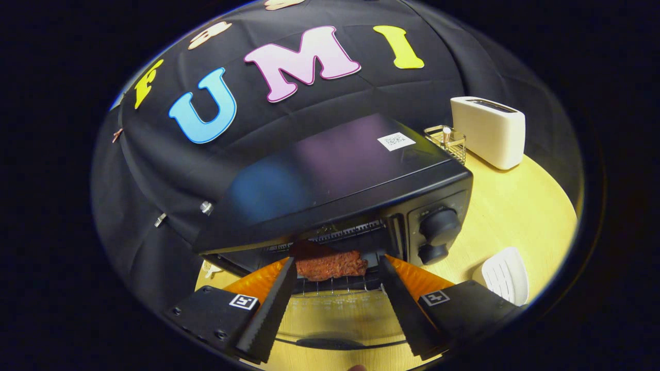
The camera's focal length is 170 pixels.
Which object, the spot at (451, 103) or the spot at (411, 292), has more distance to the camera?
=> The spot at (451, 103), by depth.
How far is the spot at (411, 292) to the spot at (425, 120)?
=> Around 706 mm, point to point.
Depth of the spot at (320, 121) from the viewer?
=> 552 mm from the camera.
